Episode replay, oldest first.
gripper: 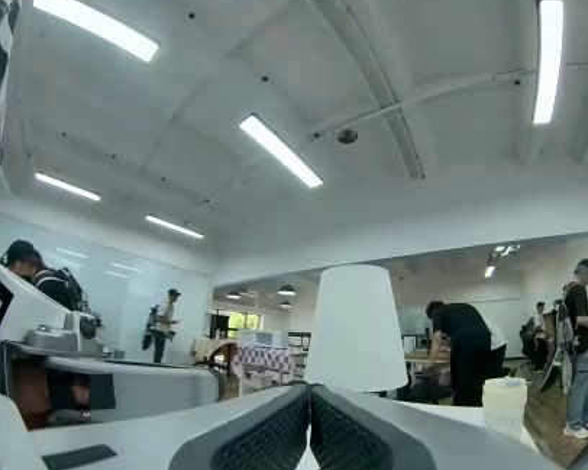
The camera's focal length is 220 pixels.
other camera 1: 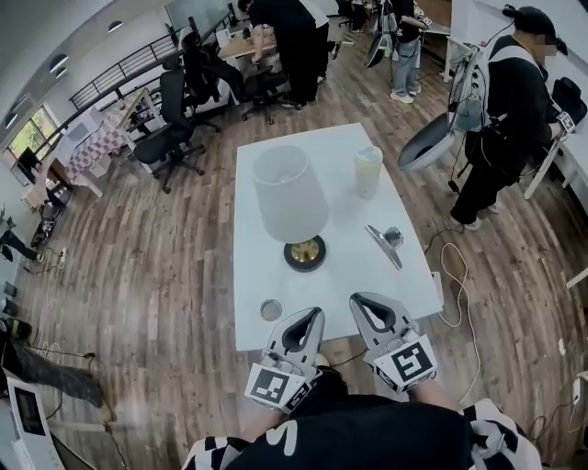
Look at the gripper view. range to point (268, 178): 3.8 metres.
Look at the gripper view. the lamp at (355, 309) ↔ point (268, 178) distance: 3.7 metres.
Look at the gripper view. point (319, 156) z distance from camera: 3.1 metres.
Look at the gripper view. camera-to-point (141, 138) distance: 3.0 metres.
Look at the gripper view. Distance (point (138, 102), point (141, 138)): 0.7 metres.
